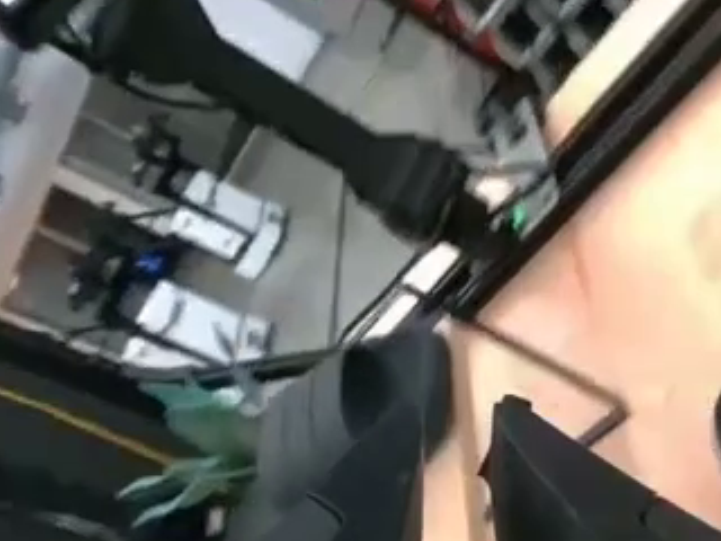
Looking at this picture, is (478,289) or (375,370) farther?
(478,289)

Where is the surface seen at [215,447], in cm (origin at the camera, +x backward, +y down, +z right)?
(-70.6, 17.3, -14.2)

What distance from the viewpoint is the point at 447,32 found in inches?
98.18

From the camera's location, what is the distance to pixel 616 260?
1.830 feet

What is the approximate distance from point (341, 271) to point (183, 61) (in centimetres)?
326.8

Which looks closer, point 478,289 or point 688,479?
point 688,479

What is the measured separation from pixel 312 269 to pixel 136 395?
349.7 centimetres

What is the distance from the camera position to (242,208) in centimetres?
522.6

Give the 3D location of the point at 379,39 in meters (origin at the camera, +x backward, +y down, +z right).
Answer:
(-2.686, -0.835, 0.071)

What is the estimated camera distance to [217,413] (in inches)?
27.78

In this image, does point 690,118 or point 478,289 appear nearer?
point 690,118

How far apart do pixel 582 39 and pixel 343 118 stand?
5.825 feet

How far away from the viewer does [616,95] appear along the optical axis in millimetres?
627

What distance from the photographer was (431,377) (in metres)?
0.37

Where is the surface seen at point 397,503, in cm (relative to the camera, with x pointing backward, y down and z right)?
(-7.1, 2.3, 0.4)

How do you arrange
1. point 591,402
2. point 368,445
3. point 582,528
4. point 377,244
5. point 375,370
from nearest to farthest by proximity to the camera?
point 582,528 → point 368,445 → point 375,370 → point 591,402 → point 377,244

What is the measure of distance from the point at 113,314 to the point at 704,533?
4395 millimetres

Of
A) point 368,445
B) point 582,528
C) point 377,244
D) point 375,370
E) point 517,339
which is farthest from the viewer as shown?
point 377,244

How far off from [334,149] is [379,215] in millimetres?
67

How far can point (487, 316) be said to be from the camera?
693 mm

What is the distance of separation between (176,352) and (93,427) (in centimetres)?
171.1

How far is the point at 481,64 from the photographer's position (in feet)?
8.54

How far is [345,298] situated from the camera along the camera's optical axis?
3.60m
